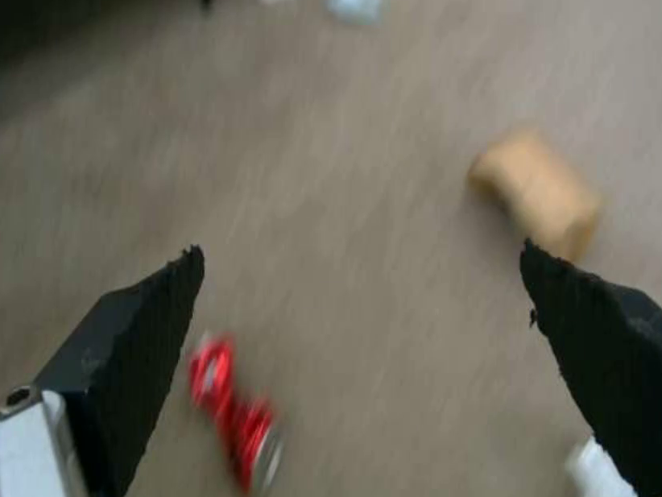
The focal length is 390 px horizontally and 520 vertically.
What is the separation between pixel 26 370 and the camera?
0.377m

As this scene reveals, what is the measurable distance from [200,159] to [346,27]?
318 mm

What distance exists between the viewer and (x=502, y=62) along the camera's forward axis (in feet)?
2.088

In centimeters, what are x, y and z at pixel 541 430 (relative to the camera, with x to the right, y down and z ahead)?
(19.7, 12.8, 35.9)

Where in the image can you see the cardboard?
(535, 191)

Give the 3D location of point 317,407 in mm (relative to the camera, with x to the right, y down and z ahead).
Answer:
(-13, 113, 369)

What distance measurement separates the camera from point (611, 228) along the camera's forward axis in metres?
0.475

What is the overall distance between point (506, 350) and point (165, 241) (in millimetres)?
390

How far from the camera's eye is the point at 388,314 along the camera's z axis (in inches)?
16.37

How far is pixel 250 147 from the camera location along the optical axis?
0.535 m

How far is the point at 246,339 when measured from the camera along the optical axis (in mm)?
402

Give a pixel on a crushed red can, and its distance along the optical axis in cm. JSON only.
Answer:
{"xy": [237, 417], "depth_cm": 33.1}

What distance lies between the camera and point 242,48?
64.5 cm

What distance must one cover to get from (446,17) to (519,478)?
583 mm

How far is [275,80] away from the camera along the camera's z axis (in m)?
0.606

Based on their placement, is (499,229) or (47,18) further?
(47,18)

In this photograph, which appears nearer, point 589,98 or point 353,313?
point 353,313

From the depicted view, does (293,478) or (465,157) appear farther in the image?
(465,157)

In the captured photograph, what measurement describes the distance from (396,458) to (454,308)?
13.9 centimetres
